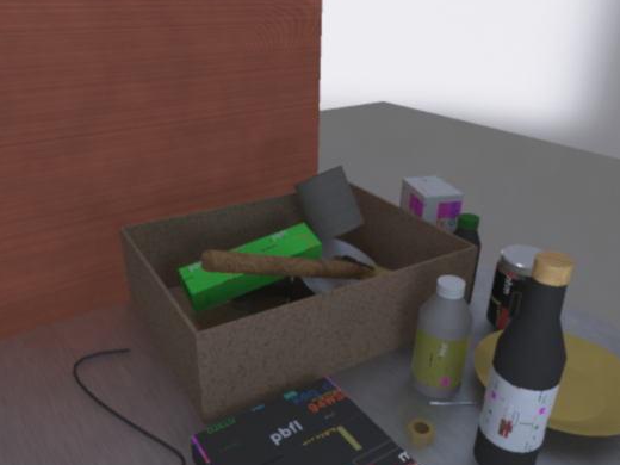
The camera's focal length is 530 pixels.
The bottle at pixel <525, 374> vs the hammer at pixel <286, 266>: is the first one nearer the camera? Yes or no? yes
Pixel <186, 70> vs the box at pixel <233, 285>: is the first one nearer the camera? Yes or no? no
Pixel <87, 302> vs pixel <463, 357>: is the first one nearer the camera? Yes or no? no
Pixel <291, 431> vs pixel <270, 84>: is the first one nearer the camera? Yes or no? yes
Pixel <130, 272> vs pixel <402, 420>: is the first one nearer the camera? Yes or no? no
